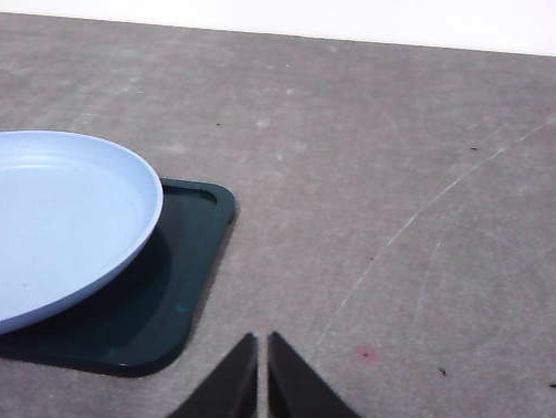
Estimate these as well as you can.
So how far away from us is the spot at 353,401 in this picture?
Answer:
229 millimetres.
So how far away from us is the spot at 479,414 in this picture?
Answer:
228 millimetres.
So how far away from us is the spot at 235,59 in this picture?
Answer:
604 millimetres.
So how far away from us is the spot at 412,237 in this picture?
Answer:
335 millimetres.
